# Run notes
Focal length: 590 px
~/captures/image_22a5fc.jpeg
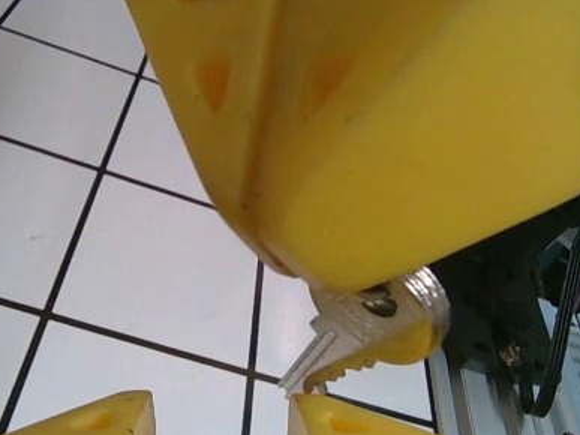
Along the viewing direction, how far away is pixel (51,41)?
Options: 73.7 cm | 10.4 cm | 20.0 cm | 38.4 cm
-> 38.4 cm
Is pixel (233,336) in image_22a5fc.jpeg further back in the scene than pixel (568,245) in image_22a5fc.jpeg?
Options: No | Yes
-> No
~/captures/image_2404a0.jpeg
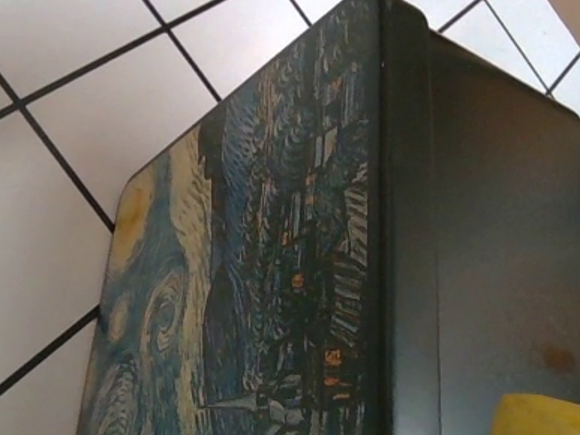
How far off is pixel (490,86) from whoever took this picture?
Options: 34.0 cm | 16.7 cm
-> 16.7 cm
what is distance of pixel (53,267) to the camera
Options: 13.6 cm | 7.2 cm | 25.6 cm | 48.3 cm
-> 25.6 cm
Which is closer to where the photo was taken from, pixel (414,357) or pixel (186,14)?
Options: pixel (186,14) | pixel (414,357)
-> pixel (414,357)
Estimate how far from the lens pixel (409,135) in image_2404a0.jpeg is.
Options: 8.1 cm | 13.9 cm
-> 13.9 cm
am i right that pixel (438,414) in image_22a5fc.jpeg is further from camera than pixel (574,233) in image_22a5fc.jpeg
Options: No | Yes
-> No
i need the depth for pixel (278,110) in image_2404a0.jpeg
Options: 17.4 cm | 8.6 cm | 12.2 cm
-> 17.4 cm
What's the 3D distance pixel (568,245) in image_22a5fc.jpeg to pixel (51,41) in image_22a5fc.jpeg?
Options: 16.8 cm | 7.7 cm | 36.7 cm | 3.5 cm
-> 36.7 cm
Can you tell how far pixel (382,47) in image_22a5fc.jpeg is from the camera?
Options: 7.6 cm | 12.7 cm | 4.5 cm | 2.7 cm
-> 4.5 cm
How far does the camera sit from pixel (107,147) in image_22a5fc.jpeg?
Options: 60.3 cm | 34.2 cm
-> 34.2 cm
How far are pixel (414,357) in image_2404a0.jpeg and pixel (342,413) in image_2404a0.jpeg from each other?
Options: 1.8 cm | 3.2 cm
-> 1.8 cm
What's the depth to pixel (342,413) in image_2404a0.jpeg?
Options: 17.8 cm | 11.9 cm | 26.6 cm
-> 11.9 cm
